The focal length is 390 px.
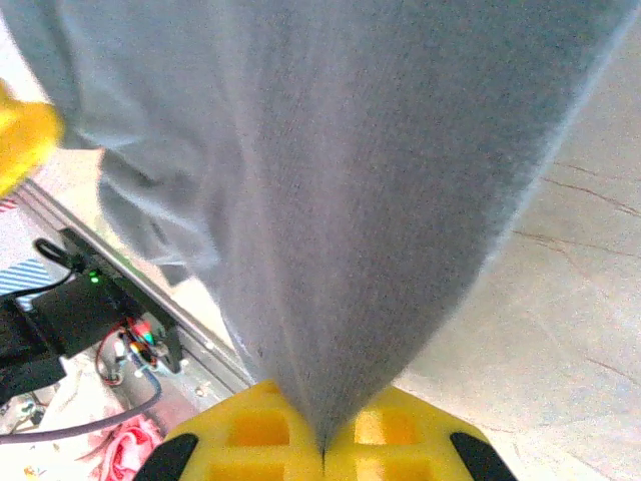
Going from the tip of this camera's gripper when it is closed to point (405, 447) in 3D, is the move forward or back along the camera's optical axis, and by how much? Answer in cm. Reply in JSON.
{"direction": "back", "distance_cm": 3.2}

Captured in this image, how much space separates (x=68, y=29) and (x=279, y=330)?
15.5 centimetres

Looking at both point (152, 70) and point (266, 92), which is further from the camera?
point (152, 70)

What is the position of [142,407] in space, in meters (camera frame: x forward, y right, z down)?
(0.361, -0.160, 0.153)

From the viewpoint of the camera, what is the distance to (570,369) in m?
0.11

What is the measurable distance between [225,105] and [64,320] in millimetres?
291

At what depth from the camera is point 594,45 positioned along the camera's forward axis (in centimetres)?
7.3

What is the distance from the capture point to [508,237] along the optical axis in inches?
4.06

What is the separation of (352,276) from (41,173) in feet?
1.36

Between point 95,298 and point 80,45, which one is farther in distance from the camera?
point 95,298

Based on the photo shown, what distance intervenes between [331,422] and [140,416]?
0.58 m

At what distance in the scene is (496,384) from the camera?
0.13m

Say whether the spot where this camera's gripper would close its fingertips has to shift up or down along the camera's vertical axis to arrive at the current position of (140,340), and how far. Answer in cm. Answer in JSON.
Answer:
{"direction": "down", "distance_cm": 5.9}

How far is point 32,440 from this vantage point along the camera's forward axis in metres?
0.31

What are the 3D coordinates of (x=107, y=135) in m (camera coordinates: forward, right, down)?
(0.165, -0.088, -0.045)

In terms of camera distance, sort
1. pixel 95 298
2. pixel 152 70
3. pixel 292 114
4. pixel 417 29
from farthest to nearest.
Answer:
1. pixel 95 298
2. pixel 152 70
3. pixel 292 114
4. pixel 417 29

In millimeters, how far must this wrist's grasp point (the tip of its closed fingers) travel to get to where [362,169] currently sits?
54

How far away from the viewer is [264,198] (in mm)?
108

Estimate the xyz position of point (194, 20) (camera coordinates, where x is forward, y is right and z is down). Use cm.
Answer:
(12.0, -3.7, -6.8)

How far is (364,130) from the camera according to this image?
0.10 metres

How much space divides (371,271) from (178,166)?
0.09 metres

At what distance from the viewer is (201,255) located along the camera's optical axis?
5.93 inches

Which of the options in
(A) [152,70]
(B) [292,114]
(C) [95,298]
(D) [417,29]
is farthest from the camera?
(C) [95,298]

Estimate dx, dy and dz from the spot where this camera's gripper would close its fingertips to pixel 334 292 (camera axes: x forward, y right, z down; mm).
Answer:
(0, 3, -23)

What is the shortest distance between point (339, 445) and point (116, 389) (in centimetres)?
64.2

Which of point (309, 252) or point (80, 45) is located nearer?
point (309, 252)

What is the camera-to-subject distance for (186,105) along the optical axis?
0.448 ft
